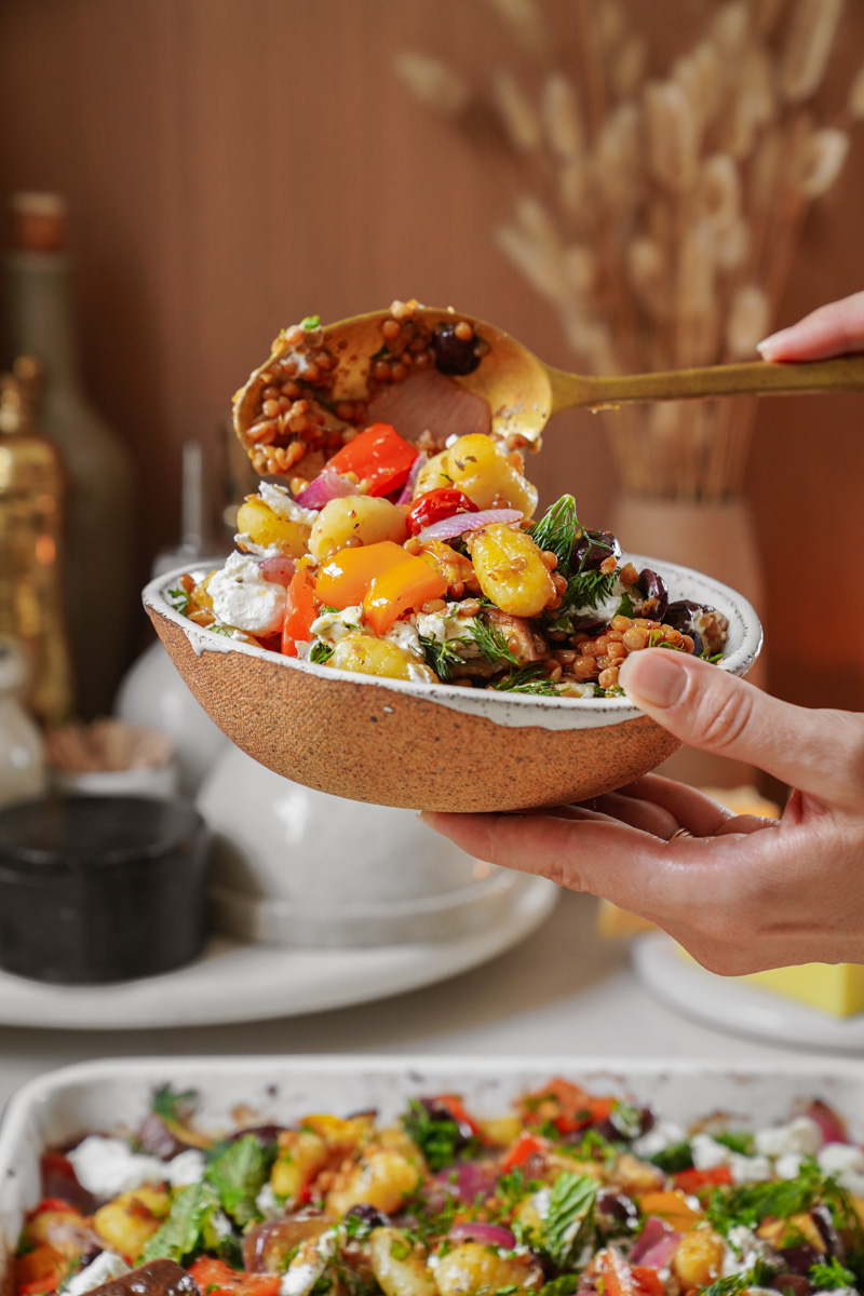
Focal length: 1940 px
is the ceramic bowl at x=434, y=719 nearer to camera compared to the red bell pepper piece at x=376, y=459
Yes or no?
yes
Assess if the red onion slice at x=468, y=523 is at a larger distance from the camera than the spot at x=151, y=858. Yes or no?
no
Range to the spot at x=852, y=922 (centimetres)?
Approximately 54.8 centimetres.
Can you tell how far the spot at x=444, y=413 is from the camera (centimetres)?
Depth: 63.0 centimetres.
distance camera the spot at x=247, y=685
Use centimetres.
The depth is 50.9 centimetres.
